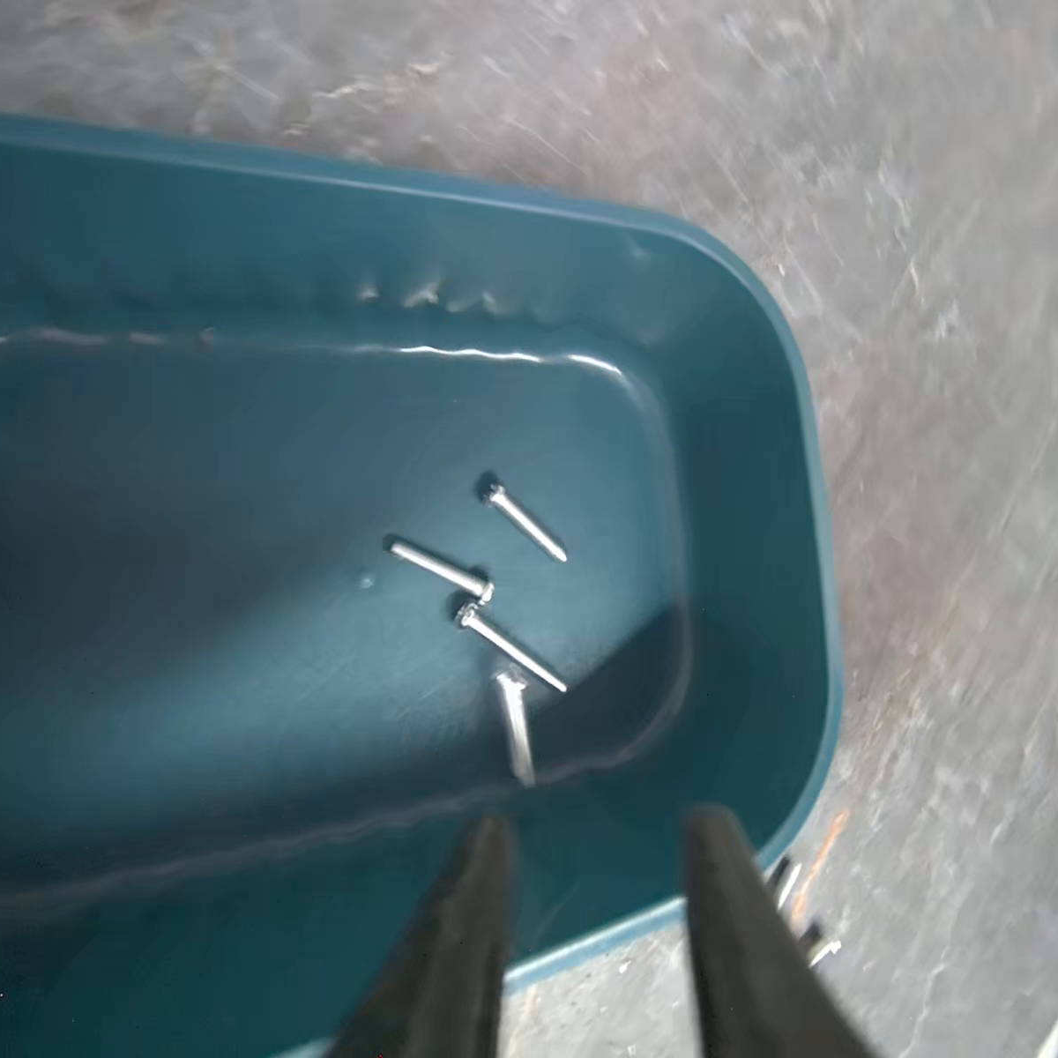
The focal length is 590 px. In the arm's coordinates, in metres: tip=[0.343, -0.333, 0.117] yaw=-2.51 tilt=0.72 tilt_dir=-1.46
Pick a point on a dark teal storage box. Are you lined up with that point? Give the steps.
Dark teal storage box: at (819, 568)
Where the gripper would land, going straight down: (465, 731)
Gap right in the picture ≈ 0.086 m
Gap up in the picture ≈ 0.045 m
Picture right, in the arm's axes = (cos(yaw), sin(yaw)) = (cos(-2.51), sin(-2.51)) = (-0.807, -0.590)
Picture up, in the arm's axes = (-sin(yaw), cos(yaw)) = (0.590, -0.807)
Move = gap right * picture right + gap up * picture up = 0.086 * (-0.807, -0.590) + 0.045 * (0.590, -0.807) = (-0.043, -0.087) m
Goal = tip + move = (0.343, -0.333) + (-0.043, -0.087) = (0.300, -0.420) m
Distance to move = sqrt((-0.043)^2 + (-0.087)^2) = 0.097 m
Lined up (within 0.02 m)? 0.097 >= 0.02, so no
